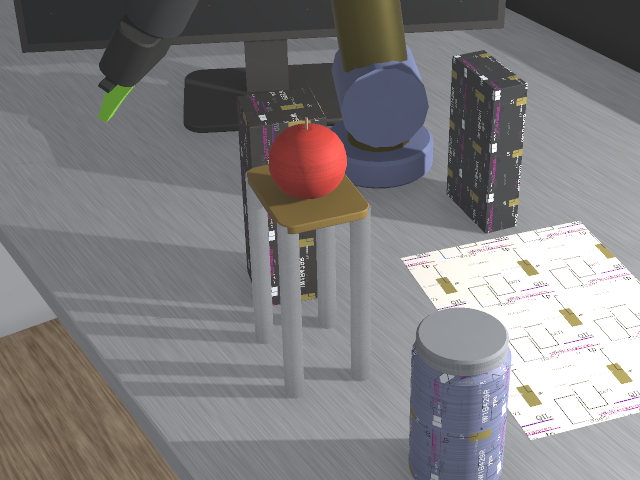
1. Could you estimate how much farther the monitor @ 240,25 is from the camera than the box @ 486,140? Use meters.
Roughly 0.27m.
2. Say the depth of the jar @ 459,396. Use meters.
Somewhere near 0.91m.
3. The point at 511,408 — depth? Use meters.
1.06m.
